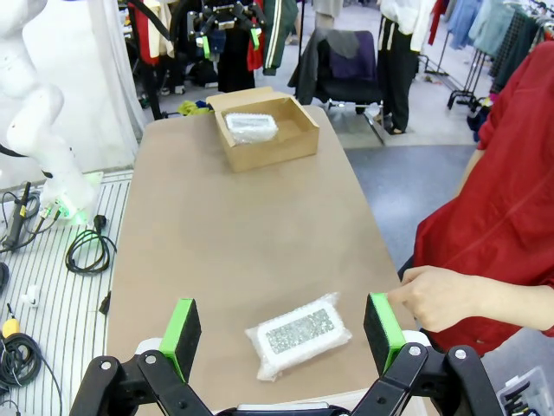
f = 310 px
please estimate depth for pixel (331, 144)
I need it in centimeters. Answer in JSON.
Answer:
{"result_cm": 90.0}
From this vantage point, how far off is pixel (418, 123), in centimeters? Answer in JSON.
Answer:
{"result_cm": 266.3}
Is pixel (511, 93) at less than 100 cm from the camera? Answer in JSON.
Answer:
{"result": true}
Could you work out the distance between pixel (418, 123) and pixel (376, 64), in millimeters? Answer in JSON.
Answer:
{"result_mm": 736}
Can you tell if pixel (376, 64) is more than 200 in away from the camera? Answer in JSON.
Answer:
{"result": false}
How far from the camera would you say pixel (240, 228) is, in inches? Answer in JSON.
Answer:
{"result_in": 27.5}
